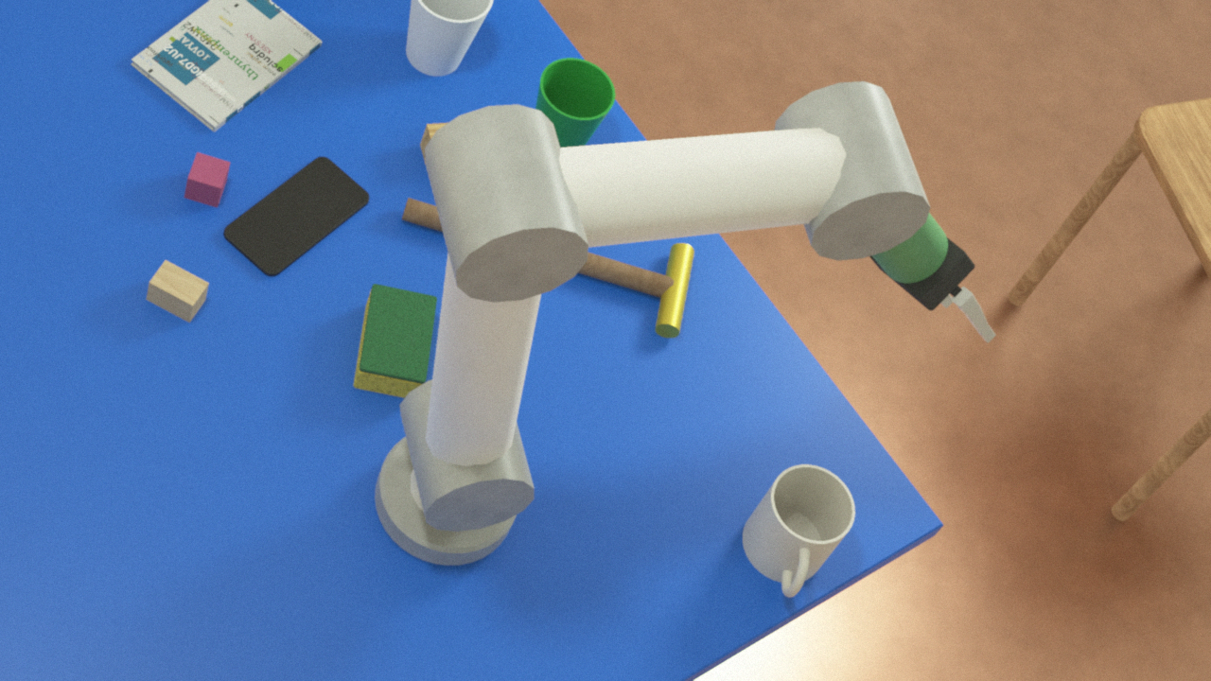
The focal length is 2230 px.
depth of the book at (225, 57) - 2.43 metres.
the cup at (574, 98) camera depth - 2.49 metres.
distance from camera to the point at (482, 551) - 2.19 metres.
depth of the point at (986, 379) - 3.37 metres.
